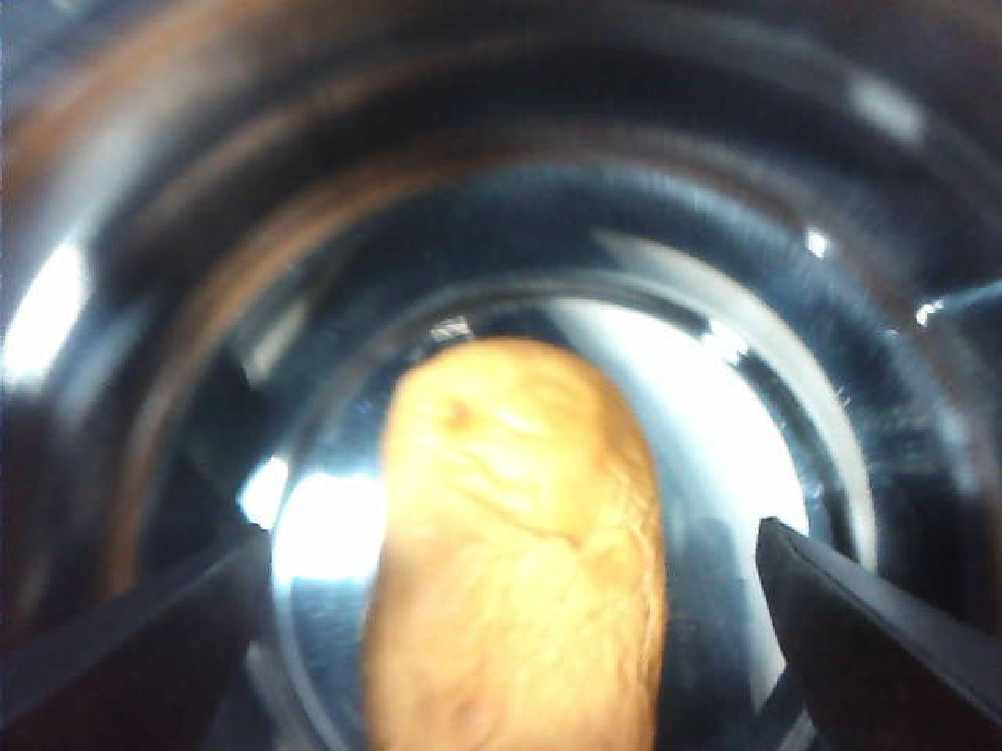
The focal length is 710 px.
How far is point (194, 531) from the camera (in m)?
0.155
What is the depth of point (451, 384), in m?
0.113
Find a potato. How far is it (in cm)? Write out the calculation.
Location: (519, 562)
Edge pixels: (382, 544), (663, 544)
Span in the image = 663 - 382 = 281 px
Actual span ~ 4.2 cm
Distance from the camera = focal length * actual span / span in the image = 710 * 4.2 / 281 = 10.6 cm
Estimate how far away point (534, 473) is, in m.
0.105
